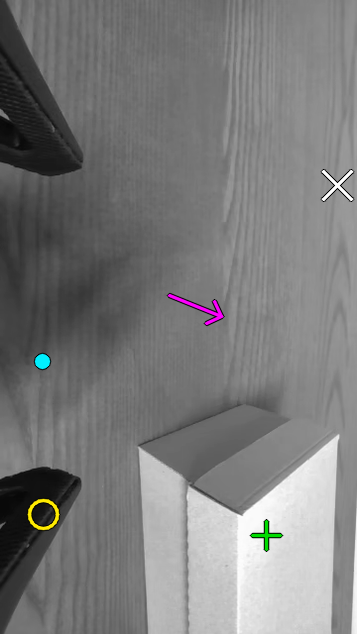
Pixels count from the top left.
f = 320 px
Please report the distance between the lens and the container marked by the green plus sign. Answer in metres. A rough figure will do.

Around 0.20 m.

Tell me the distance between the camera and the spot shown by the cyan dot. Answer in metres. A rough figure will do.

0.21 m from the camera.

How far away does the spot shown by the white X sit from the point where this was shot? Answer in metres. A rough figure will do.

About 0.44 m.

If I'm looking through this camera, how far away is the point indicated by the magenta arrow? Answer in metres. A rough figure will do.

0.31 m from the camera.

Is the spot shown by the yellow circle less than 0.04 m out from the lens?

nope

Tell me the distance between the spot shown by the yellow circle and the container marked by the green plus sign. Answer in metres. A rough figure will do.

About 0.17 m apart.

